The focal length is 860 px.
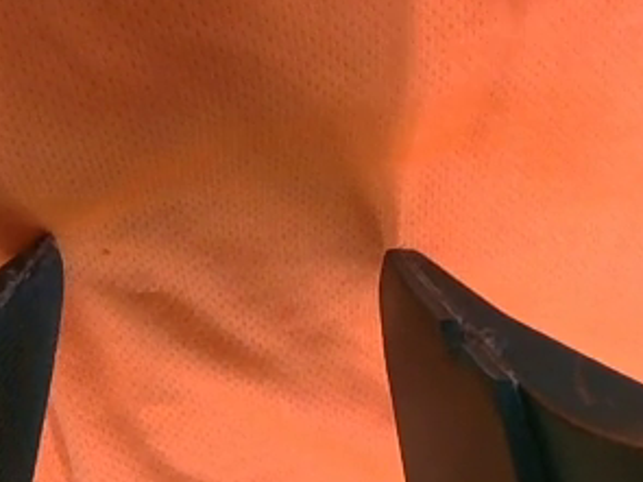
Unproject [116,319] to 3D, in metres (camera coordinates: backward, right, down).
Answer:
(-0.151, -0.036, 0.014)

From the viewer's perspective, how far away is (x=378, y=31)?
13.7 centimetres

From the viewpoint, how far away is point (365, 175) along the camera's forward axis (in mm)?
153

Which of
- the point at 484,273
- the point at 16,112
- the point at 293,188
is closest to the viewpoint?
the point at 16,112

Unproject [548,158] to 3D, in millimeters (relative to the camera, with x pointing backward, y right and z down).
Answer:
(-167, 43, -16)

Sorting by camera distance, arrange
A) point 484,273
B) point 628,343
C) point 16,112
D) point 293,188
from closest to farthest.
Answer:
1. point 16,112
2. point 293,188
3. point 484,273
4. point 628,343

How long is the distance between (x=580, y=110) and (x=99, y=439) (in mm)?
109

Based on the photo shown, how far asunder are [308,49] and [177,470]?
0.290 feet

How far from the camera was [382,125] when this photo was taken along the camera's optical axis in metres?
0.147

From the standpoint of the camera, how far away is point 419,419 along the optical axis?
123mm

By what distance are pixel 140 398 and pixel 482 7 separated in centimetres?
9.3

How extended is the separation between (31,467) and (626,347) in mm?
136

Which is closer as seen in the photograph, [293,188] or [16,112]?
[16,112]

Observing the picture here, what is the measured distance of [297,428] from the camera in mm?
176

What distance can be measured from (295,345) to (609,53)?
0.079 metres

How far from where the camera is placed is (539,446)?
7.9 cm

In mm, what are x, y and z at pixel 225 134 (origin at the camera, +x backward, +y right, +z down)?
(-139, -16, -18)

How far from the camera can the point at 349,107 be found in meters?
0.143

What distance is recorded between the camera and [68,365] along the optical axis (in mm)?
153

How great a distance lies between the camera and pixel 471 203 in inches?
6.54

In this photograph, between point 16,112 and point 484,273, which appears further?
point 484,273

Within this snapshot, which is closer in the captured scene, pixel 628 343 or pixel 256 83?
pixel 256 83

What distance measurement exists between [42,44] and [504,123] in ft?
0.273
